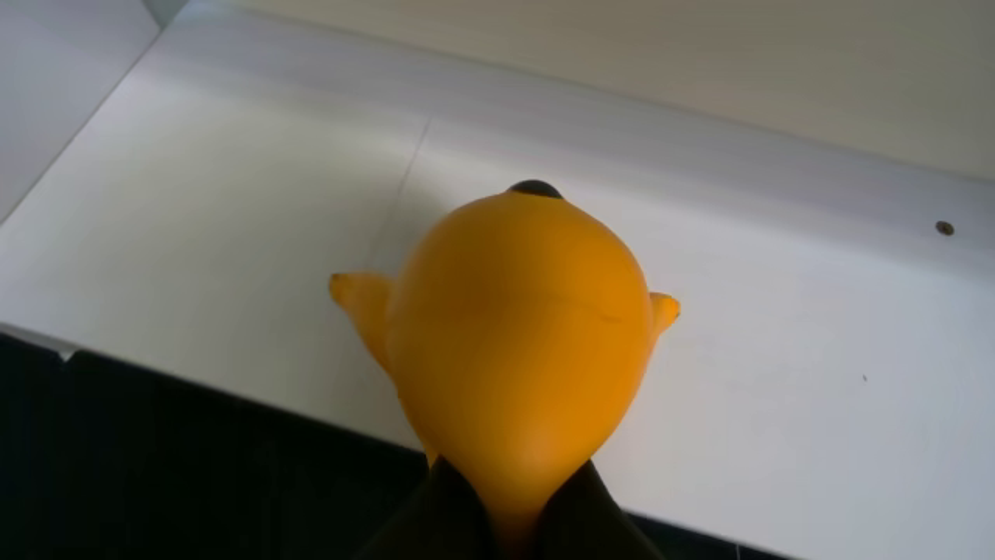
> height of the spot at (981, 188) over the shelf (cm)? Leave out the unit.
0.0
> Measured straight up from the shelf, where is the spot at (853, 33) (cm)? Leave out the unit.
5.8
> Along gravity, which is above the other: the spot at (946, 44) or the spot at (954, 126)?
spot at (946, 44)
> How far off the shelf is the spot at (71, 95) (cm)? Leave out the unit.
1.6
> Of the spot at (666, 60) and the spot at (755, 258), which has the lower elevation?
spot at (755, 258)
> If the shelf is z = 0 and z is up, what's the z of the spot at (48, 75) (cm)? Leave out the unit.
2.8
